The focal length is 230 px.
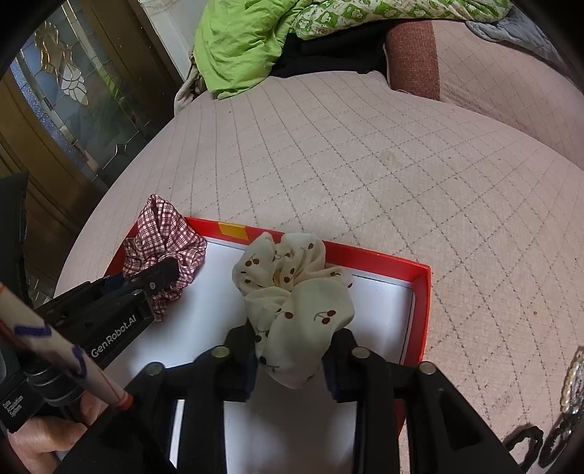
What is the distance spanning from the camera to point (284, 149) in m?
0.244

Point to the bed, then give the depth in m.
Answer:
[364,146], 0.216 m

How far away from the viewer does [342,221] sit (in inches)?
6.79

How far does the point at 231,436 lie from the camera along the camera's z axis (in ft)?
0.329

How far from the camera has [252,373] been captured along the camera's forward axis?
7.5cm

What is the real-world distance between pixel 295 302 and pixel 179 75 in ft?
3.570

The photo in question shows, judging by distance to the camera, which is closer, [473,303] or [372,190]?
[473,303]

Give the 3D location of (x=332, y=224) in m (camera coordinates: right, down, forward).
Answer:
(0.035, -0.022, 0.173)

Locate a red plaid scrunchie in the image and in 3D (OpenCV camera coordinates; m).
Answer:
(160, 233), at (-0.101, -0.015, 0.158)

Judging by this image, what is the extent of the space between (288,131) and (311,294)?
0.243 metres

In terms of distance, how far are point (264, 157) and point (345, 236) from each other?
14.5 centimetres

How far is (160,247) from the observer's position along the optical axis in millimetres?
156

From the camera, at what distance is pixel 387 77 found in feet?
1.074

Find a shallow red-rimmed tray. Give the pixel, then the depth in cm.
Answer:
[419,309], 10.6 cm

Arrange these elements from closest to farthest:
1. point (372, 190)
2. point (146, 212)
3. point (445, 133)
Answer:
point (146, 212), point (372, 190), point (445, 133)

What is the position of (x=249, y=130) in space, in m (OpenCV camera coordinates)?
(-0.058, -0.181, 0.294)

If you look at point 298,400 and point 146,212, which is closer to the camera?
point 298,400

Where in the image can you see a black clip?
(522,441)

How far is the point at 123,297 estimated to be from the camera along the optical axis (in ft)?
0.309

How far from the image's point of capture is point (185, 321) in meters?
0.150

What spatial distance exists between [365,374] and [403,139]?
249 millimetres
